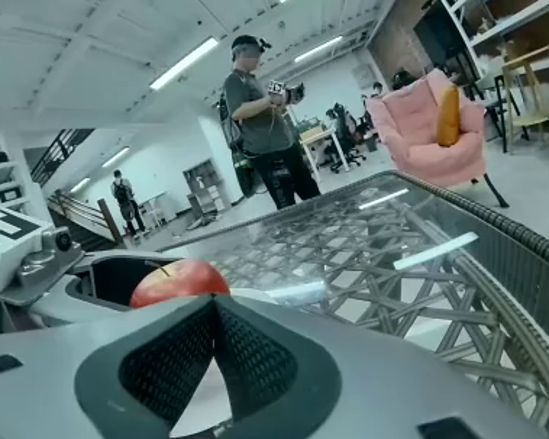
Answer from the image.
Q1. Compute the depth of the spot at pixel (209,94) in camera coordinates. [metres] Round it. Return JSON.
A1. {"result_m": 4.50}

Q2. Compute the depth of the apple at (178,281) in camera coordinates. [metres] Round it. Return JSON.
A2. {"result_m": 0.15}

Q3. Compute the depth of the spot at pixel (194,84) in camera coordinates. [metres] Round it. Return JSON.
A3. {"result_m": 3.83}

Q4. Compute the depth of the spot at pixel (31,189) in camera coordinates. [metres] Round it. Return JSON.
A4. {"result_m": 1.44}

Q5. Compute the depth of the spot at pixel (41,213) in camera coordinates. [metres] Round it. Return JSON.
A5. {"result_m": 1.58}

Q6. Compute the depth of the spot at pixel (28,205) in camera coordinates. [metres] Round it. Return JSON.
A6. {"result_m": 1.44}

